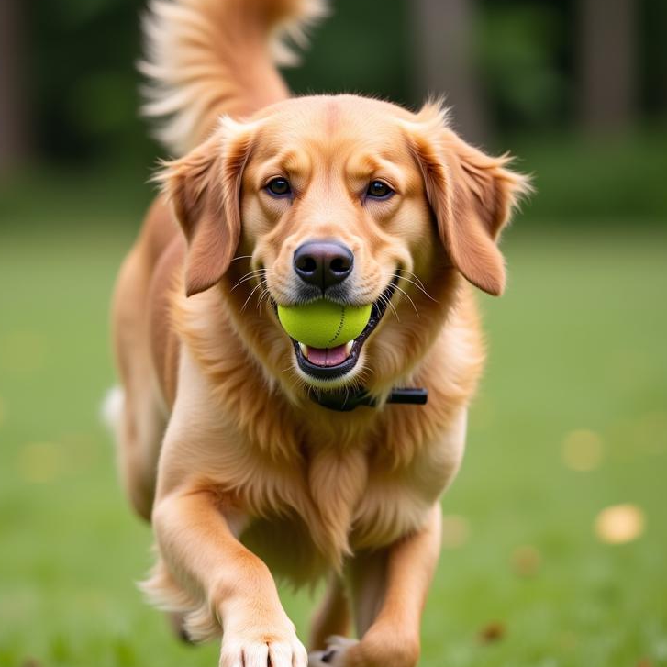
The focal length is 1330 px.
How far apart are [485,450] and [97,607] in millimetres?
3526

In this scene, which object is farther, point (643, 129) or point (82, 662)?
point (643, 129)

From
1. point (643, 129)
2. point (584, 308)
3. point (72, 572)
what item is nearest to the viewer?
point (72, 572)

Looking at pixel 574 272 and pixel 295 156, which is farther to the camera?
pixel 574 272

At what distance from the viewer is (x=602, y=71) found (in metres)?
29.8

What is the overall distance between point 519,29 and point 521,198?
26972mm

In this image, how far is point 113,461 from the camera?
8.66 meters

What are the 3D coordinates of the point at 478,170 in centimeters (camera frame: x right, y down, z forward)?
(41, -47, 382)

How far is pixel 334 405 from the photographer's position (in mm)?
3629

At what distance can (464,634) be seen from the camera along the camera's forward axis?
5.28 m

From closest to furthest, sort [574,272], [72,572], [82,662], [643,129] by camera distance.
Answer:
1. [82,662]
2. [72,572]
3. [574,272]
4. [643,129]

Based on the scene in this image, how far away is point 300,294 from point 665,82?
35.8 m

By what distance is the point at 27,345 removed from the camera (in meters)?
13.0

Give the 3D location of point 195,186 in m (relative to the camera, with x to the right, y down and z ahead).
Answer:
(-0.40, -0.42, 3.83)

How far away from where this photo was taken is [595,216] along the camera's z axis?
2626 cm

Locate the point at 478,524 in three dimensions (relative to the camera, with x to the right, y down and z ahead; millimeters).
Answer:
(754, 994, 6949)

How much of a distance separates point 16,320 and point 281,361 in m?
11.8

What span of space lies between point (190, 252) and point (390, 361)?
63 centimetres

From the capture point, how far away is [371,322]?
3.53m

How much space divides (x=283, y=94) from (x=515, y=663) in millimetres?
2232

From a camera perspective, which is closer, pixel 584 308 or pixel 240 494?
pixel 240 494

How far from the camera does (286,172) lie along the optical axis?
3580 millimetres

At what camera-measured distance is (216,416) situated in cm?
365
